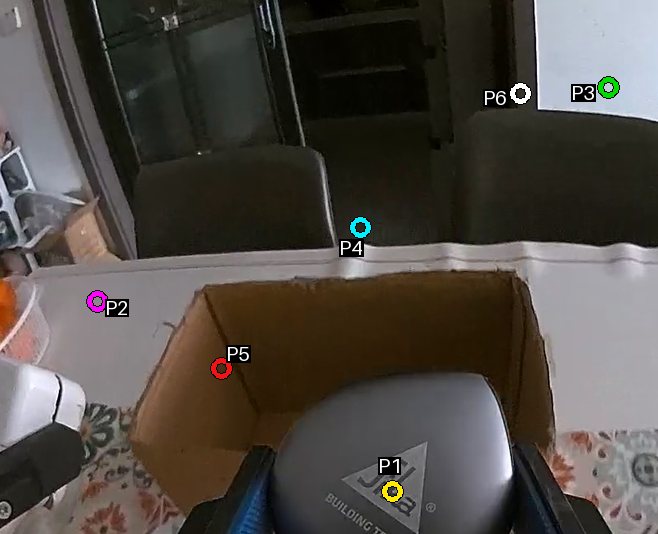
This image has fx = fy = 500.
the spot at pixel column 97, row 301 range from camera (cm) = 70
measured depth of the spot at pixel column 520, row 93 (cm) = 124
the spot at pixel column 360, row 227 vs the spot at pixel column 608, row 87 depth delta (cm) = 101
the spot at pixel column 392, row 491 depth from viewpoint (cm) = 9
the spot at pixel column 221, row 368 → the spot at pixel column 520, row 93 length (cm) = 119
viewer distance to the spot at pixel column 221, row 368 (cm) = 38
